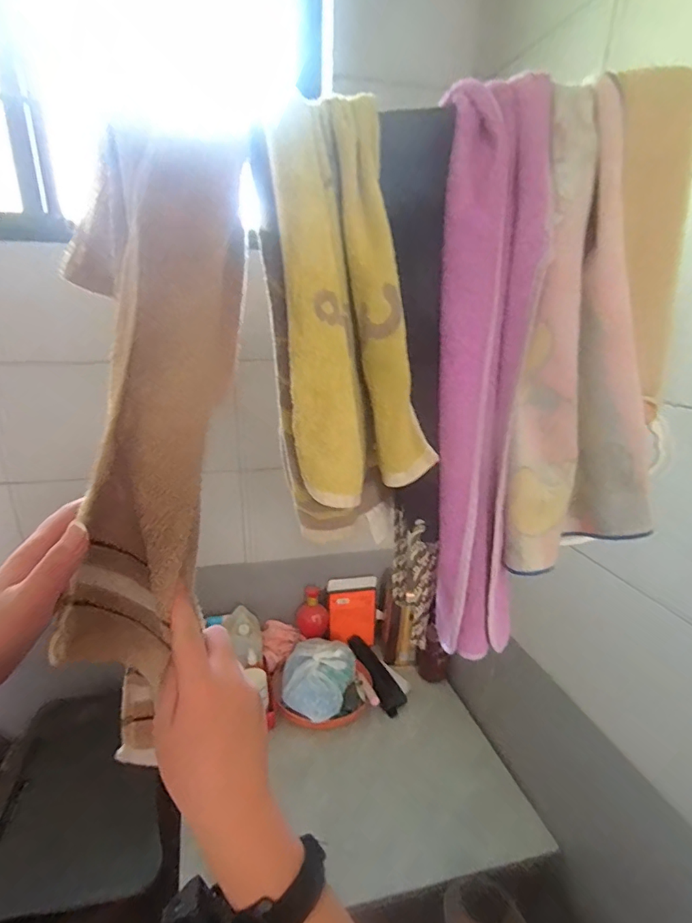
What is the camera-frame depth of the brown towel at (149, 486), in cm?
34.0
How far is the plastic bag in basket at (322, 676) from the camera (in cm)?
137.8
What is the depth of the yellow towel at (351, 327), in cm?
39.4
